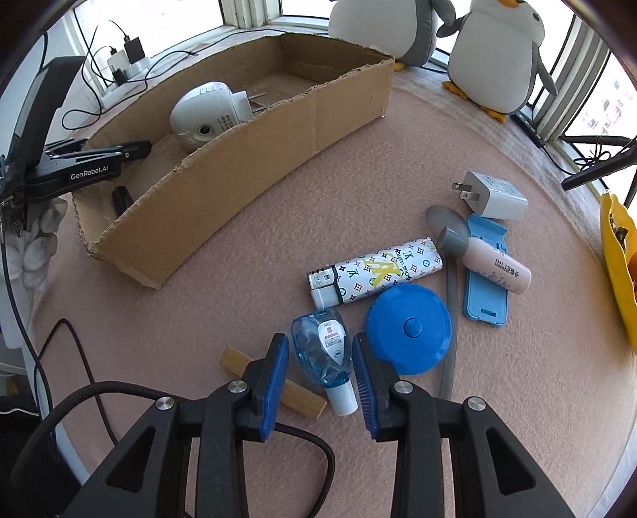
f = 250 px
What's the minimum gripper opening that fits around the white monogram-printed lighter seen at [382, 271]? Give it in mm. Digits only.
22
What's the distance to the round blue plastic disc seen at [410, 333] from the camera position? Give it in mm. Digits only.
119
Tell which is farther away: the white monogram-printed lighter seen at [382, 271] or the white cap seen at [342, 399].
white monogram-printed lighter
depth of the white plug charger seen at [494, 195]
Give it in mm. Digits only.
131
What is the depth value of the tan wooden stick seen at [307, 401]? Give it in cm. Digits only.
11.2
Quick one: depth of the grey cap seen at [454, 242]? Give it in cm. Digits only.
12.9
